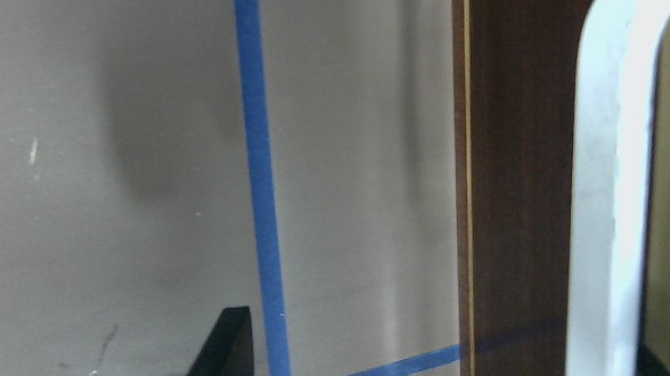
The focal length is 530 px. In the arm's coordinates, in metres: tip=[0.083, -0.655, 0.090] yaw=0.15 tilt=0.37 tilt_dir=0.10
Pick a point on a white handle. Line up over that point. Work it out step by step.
White handle: at (615, 194)
Where the gripper would land: (324, 226)
Gap right in the image ≈ 0.035 m
Gap up in the image ≈ 0.044 m
Image right, in the arm's axes = (cos(yaw), sin(yaw)) = (cos(0.15), sin(0.15)) = (0.989, 0.149)
Image up, in the arm's axes = (-sin(yaw), cos(yaw)) = (-0.149, 0.989)
Move = gap right · image right + gap up · image up = 0.035 · (0.989, 0.149) + 0.044 · (-0.149, 0.989) = (0.028, 0.049) m
Goal = tip + move = (0.083, -0.655) + (0.028, 0.049) = (0.111, -0.606) m
Distance to move = √(0.028² + 0.049²) = 0.056 m
Lined up already (within 0.02 m)? 0.056 ≥ 0.02, so no
